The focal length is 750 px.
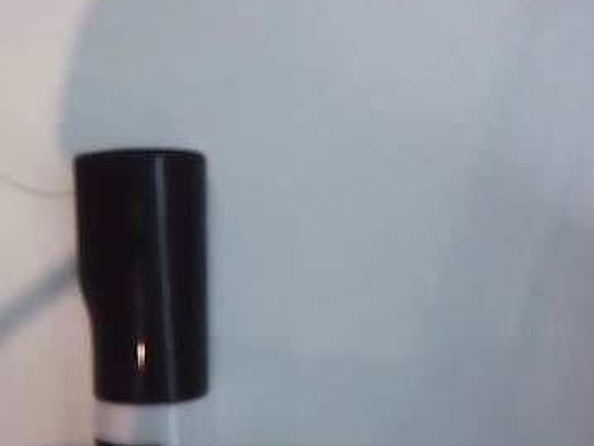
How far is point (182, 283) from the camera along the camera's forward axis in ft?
0.30

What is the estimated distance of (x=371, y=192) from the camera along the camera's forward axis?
0.339ft

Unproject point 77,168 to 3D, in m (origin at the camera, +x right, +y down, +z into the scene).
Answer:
(-0.028, -0.007, 0.094)

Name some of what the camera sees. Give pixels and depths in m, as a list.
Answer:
- marker [143, 420]: 0.089 m

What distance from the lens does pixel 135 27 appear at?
105 millimetres

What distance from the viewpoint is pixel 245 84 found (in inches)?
4.11

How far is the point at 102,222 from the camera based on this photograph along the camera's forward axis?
0.09 metres

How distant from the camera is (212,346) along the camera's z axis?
10.4 cm

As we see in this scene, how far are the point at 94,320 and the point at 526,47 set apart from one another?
6.5cm

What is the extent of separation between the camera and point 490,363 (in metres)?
0.10

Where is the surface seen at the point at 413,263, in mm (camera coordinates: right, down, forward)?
(15, 5, 103)

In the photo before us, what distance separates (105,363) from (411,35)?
0.06 m

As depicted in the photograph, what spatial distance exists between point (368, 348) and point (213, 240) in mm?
26

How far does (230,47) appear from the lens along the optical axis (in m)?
0.10

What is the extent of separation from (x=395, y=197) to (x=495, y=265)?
1.6cm
